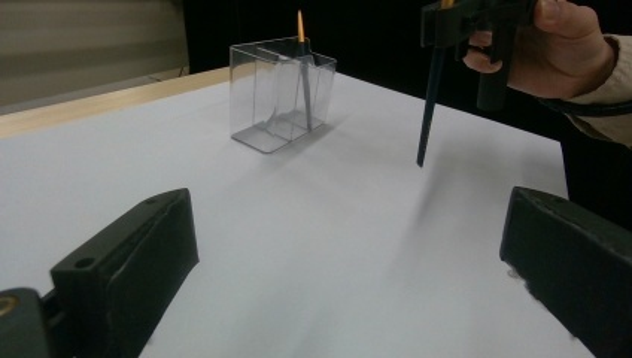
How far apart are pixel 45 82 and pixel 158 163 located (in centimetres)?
133.6

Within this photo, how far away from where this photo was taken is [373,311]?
0.694 ft

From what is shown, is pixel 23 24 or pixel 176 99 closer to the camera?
pixel 176 99

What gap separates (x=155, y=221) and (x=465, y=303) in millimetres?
225

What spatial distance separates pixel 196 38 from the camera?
1.328 metres

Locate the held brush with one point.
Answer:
(428, 96)

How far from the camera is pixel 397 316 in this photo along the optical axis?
211 mm

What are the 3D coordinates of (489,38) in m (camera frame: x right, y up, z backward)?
(0.140, 0.114, -0.259)

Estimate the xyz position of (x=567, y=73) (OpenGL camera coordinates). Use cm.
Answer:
(22.2, 9.4, -28.5)

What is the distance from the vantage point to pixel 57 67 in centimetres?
125.2

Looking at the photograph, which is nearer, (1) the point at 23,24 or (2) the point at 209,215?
(2) the point at 209,215

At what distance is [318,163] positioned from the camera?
35.4 cm

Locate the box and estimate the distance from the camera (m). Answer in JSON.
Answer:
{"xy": [283, 93], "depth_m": 0.326}

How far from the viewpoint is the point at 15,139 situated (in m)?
0.304

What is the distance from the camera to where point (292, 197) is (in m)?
0.298

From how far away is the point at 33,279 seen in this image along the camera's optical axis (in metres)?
0.192

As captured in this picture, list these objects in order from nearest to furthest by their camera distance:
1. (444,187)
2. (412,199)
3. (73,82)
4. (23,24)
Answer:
(412,199) → (444,187) → (23,24) → (73,82)

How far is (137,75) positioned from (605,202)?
1.828 metres

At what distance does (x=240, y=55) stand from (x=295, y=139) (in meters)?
0.115
